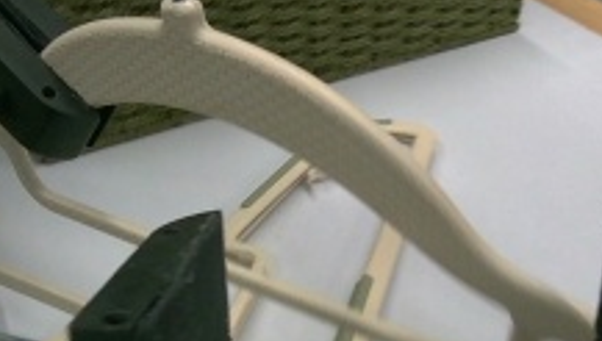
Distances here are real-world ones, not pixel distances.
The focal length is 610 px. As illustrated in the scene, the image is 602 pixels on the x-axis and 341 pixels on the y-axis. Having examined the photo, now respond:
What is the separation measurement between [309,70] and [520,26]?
19.9cm

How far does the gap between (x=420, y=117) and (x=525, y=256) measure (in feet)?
0.437

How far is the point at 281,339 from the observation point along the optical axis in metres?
0.267

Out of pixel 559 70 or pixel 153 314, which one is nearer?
pixel 153 314

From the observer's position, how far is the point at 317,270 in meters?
0.298

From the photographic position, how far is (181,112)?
393 millimetres

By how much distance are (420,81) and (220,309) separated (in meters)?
0.355

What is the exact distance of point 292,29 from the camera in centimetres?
39.6

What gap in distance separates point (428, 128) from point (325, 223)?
10.0 centimetres

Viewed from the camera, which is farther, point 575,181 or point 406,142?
point 406,142

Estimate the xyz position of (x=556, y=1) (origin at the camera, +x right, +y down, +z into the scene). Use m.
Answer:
(0.245, -0.162, 0.566)

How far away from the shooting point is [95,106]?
151 mm

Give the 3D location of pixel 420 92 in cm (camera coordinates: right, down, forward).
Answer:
(8.4, -5.4, 42.1)

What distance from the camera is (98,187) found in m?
0.356

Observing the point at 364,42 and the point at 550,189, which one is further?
the point at 364,42

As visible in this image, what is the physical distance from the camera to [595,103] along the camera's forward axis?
0.403m

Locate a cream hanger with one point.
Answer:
(331, 142)

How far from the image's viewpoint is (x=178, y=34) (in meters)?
0.124
